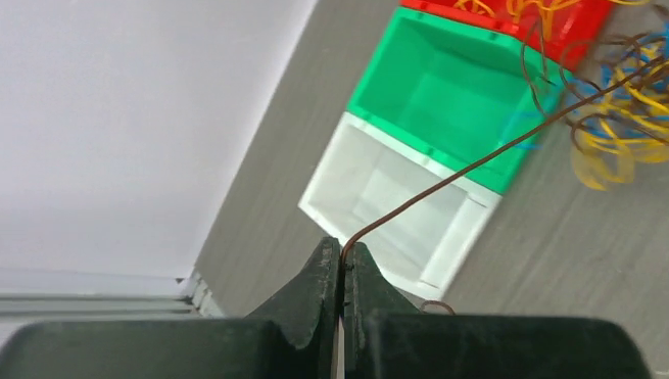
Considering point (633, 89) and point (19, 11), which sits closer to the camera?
point (633, 89)

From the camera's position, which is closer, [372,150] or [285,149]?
[372,150]

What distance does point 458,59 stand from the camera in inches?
19.05

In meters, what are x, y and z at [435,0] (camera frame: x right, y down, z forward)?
(0.108, -0.201, 0.467)

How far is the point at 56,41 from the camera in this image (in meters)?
0.530

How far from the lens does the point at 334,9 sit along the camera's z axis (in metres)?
0.644

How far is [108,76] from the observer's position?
579 millimetres

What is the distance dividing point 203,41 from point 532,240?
0.502m

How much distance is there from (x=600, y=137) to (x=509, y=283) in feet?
0.497

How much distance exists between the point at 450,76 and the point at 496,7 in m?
0.083

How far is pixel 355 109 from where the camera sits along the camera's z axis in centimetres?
46.9

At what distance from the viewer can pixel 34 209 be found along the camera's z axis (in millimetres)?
599

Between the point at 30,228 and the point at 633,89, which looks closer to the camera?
the point at 633,89

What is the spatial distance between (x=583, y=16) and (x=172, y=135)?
0.545 metres

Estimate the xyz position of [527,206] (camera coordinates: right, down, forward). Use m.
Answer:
(0.181, 0.016, 0.407)

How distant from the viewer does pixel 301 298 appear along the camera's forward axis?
0.300ft

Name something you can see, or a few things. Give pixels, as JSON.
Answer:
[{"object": "brown strand", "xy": [454, 178]}]

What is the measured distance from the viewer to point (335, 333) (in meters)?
0.094
